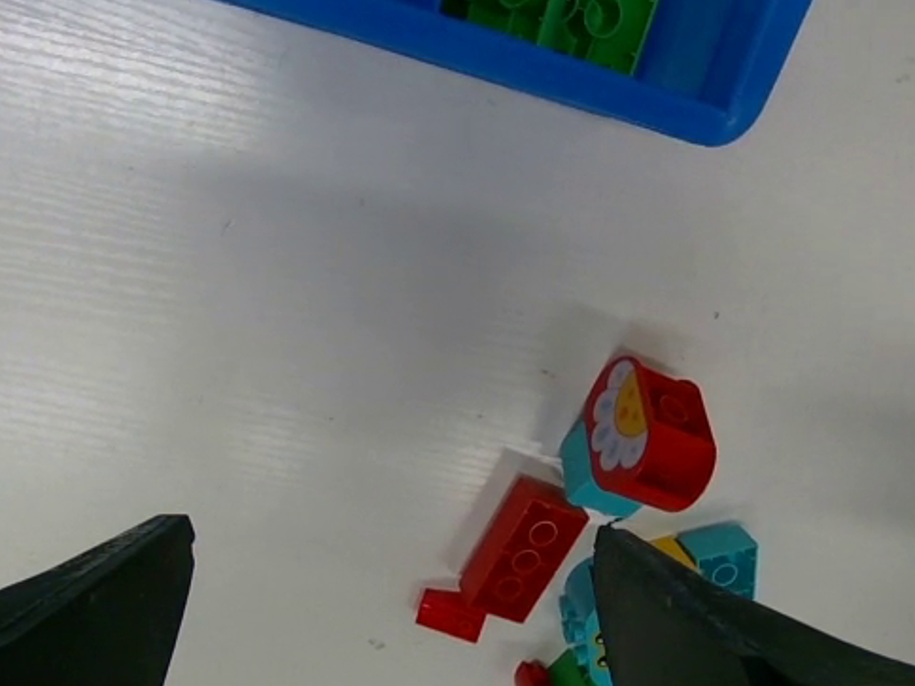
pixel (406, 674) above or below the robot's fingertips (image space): below
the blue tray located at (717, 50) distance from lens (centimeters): 20.9
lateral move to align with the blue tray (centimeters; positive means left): -9.0
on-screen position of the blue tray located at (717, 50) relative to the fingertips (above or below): above
